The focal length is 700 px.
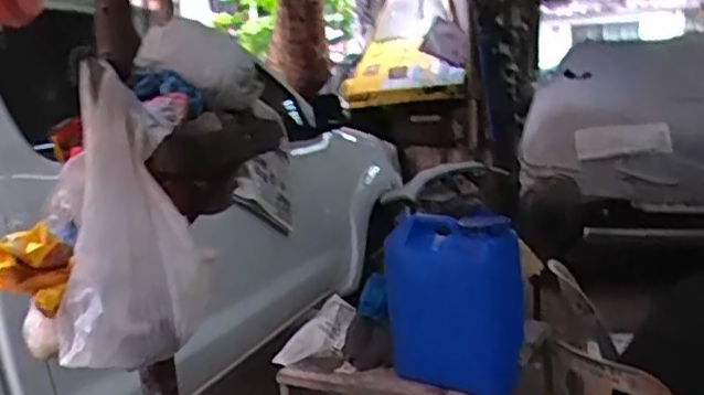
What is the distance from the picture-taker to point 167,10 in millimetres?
1053

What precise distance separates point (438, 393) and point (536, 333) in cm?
49.4

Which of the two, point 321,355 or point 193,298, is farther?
point 321,355

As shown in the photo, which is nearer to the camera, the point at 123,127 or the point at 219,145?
the point at 123,127

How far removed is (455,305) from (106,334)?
3.470ft

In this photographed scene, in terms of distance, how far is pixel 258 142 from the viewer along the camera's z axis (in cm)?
110.1

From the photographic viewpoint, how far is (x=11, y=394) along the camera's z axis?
1488mm

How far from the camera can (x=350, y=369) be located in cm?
194.0

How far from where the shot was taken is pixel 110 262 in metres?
0.879

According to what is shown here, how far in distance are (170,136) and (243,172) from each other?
1560mm

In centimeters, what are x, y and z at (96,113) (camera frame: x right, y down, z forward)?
(-33.8, -11.2, 92.5)

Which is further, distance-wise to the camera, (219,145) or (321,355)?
(321,355)

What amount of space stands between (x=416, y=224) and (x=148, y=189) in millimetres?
944

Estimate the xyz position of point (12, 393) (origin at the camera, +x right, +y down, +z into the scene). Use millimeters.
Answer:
(-724, 418, 1489)

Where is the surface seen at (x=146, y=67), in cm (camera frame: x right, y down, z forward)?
(-30.3, -19.1, 102.7)

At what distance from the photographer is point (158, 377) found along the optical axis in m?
1.163

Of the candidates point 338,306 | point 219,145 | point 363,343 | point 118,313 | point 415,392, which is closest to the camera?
point 118,313

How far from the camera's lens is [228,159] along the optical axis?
41.95 inches

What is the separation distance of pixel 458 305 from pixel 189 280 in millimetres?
993

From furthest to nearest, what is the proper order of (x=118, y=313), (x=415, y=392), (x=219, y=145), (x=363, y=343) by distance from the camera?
(x=363, y=343)
(x=415, y=392)
(x=219, y=145)
(x=118, y=313)

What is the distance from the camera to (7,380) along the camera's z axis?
1483mm

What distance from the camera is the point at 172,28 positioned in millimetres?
1056

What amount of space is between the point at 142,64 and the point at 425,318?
42.06 inches
